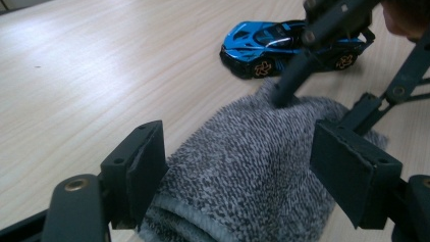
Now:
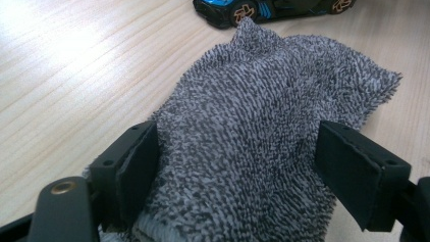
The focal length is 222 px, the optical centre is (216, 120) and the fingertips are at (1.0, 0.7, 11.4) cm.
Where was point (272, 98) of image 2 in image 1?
[293, 139]
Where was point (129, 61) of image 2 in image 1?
[167, 103]
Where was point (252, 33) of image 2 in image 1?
[274, 91]
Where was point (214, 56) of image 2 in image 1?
[247, 102]
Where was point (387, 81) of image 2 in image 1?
[377, 142]
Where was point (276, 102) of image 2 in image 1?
[295, 143]
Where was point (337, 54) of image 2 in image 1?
[341, 114]
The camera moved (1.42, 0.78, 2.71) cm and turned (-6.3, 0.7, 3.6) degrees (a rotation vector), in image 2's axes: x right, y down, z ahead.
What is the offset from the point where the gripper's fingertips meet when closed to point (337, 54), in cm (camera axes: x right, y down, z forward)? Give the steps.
Same point in image 1: (341, 114)
Lens distortion: small
With the camera's turn undone = (341, 114) rotated by (6.3, -0.7, -3.6) degrees = (337, 82)
Parallax in y = 82 - 54 = 28 px
Pixels from centre = 82 - 120 = -38 px
Depth = (focal length * move down - pixels from centre * move ahead) / parallax = (222 * 0.78 - (-38) * 2.71) / 28 = (173.16 - (-102.98)) / 28 = 276.14 / 28 = 9.9 cm
Right of the camera = (x - centre x) * depth / focal length = (337 - 216) * 9.9 / 222 = 5.4 cm
Down from the camera = (y - centre y) * depth / focal length = (54 - 120) * 9.9 / 222 = -2.9 cm
From the fingertips = (right, down, depth) - fingertips = (5.4, -2.9, 9.9) - (1.0, 0.7, 11.4) = (4.4, -3.6, -1.5) cm
Between the fingers? no
